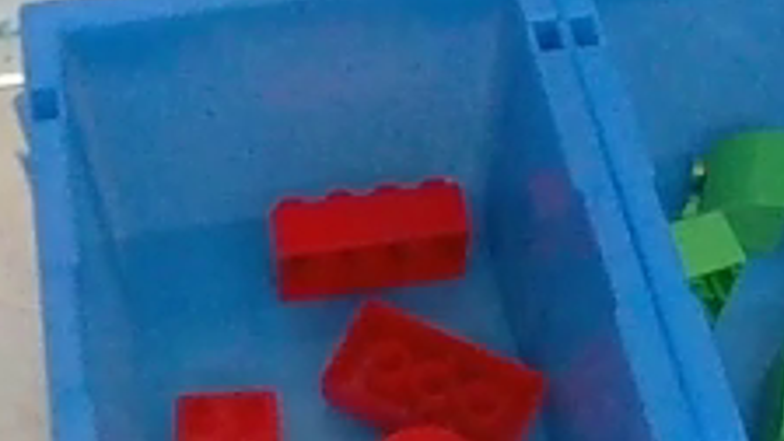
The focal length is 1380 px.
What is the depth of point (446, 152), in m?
0.46
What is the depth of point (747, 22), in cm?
44.9
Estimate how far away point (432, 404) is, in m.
0.43
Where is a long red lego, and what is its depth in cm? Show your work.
Position in the image: (397, 372)
Edges: (341, 346), (525, 430)
Apparent span = √((525 − 341)² + (430 − 346)²) = 202 px
True span ≈ 6.5 cm
Depth = focal length × true span / apparent span = 1380 × 6.5 / 202 = 44.4 cm
